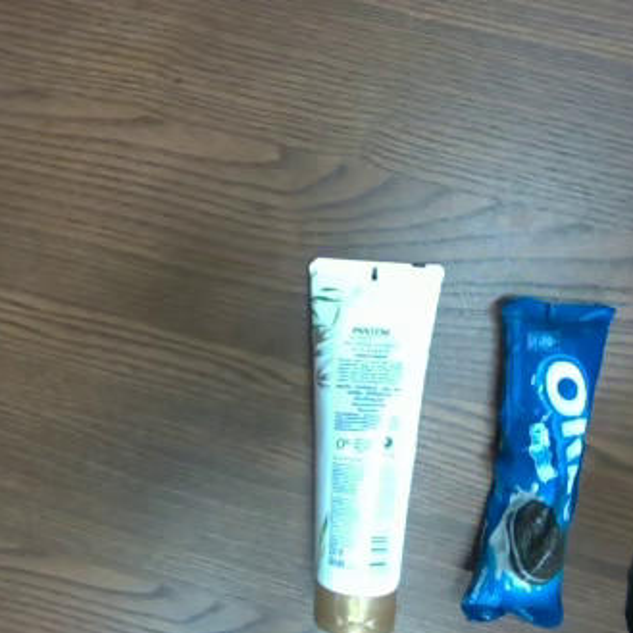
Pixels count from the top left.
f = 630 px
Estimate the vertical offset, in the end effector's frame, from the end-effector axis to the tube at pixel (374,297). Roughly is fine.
The TCP, moving up or down in the gripper's frame to center on the tube at pixel (374,297), needs to go 6 cm down.
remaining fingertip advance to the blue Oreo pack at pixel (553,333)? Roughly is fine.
Around 24 cm to go.
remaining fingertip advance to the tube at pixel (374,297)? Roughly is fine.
Around 27 cm to go.
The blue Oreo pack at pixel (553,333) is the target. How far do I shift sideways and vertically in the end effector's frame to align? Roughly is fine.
Move 15 cm to the right and 7 cm down.
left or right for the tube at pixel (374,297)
The tube at pixel (374,297)? right.
